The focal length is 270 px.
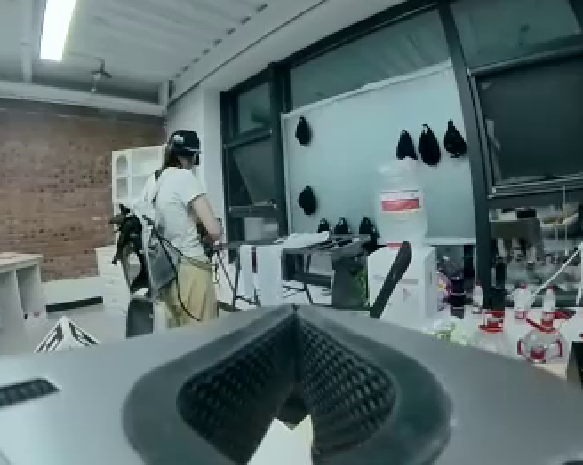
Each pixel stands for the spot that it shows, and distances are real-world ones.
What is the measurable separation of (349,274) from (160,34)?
2.916 m

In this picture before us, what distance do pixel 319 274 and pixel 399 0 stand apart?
248.3cm

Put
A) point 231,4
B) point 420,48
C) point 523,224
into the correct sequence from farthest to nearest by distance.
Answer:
point 231,4
point 420,48
point 523,224

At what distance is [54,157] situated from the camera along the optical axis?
2.688 metres

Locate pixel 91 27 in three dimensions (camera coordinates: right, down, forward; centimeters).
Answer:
(-198.7, -187.3, 176.5)

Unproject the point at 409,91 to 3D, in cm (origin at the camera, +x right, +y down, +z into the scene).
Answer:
(87.8, -101.3, 168.5)

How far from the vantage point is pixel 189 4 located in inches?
69.11

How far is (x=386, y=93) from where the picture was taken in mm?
1808

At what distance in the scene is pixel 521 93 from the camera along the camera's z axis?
121.2cm

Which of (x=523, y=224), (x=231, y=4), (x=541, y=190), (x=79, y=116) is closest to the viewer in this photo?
(x=541, y=190)

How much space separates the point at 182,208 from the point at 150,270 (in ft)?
1.089

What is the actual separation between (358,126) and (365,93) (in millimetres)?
286

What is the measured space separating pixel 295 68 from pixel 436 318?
8.338 feet

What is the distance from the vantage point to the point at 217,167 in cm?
317.6

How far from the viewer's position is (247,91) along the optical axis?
2925mm

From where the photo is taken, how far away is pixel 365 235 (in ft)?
6.739

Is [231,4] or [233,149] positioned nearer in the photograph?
[231,4]

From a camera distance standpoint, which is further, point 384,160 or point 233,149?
point 233,149

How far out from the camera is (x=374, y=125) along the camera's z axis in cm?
192.7

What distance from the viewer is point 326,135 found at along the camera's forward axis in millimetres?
2249

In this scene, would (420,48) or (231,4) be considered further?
(231,4)

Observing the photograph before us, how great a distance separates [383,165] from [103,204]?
3539 millimetres

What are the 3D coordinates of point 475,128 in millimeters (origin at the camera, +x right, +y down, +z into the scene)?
(1136, -597, 1360)
